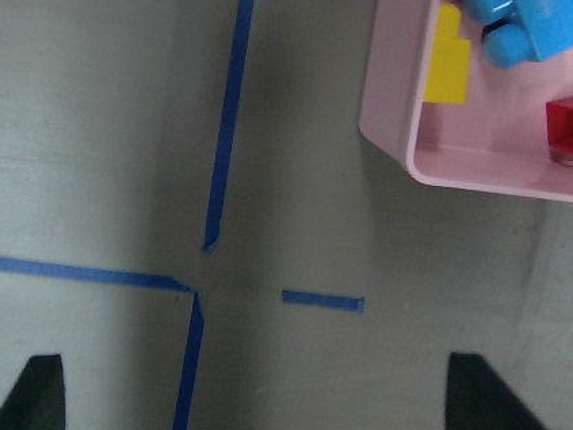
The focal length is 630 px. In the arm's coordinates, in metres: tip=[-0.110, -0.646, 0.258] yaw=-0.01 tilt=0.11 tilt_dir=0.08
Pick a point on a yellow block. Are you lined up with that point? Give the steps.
Yellow block: pixel (453, 50)
Going straight down, the gripper lands at: (190, 184)
Gap right in the image ≈ 0.147 m
Gap up in the image ≈ 0.083 m
Image right, in the arm's axes = (cos(yaw), sin(yaw)) = (cos(-0.01), sin(-0.01)) = (1.000, -0.010)
Image up, in the arm's axes = (-sin(yaw), cos(yaw)) = (0.010, 1.000)
Move = gap right × image right + gap up × image up = 0.147 × (1.000, -0.010) + 0.083 × (0.010, 1.000) = (0.148, 0.082) m
New position = tip + move = (-0.110, -0.646) + (0.148, 0.082) = (0.038, -0.564) m
Distance to move = √(0.148² + 0.082²) = 0.169 m
Lined up (within 0.02 m)? 0.169 ≥ 0.02, so no
